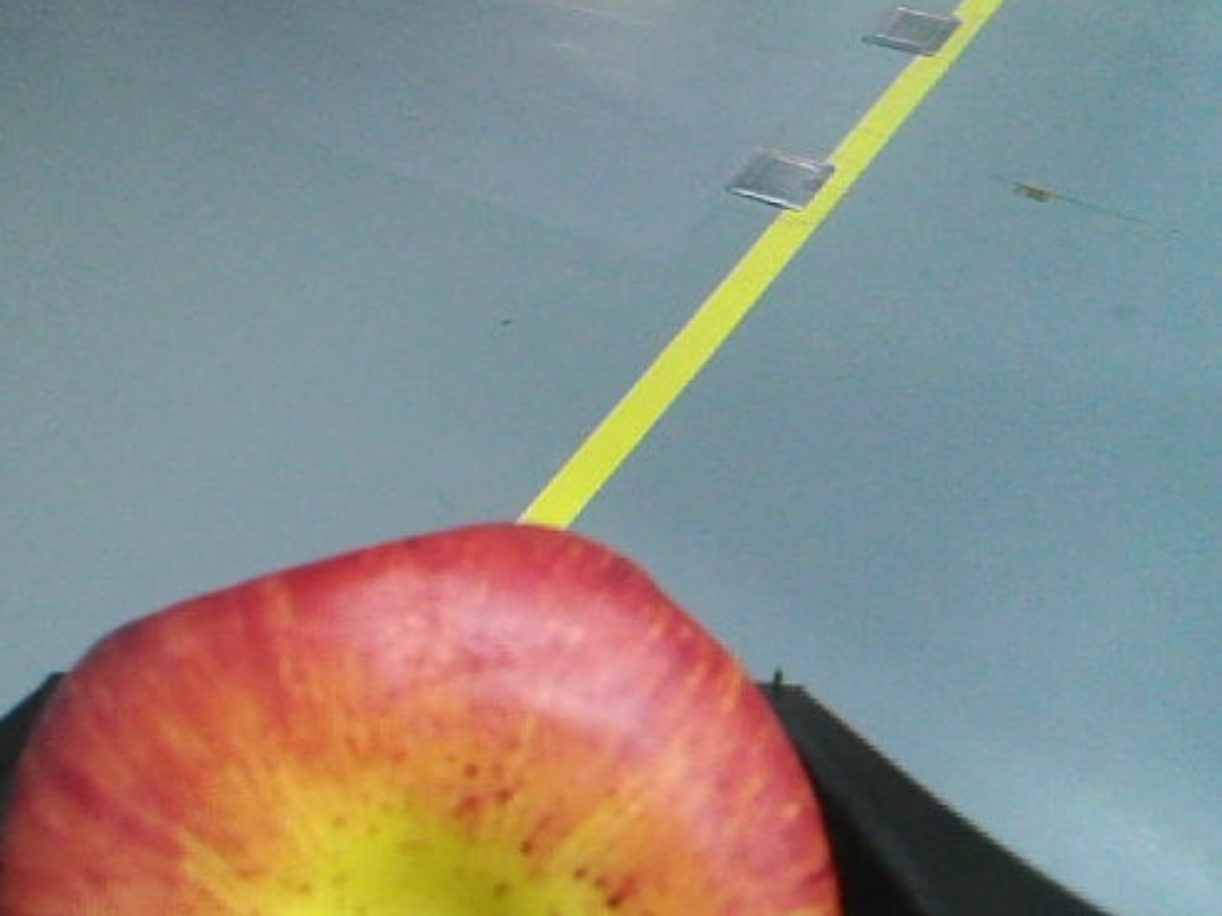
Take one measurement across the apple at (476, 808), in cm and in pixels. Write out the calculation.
True span ≈ 5.9 cm
Edges: (11, 808), (815, 808)
Span in the image = 815 - 11 = 804 px
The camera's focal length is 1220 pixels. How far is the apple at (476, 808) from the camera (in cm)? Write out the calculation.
Distance = focal length · true span / span in the image = 1220 · 5.9 / 804 = 9.0 cm
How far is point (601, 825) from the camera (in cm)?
8.7
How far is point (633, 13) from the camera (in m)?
2.18
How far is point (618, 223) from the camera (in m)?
1.79
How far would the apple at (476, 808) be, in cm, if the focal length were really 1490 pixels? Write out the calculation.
Distance = focal length · true span / span in the image = 1490 · 5.9 / 804 = 10.9 cm
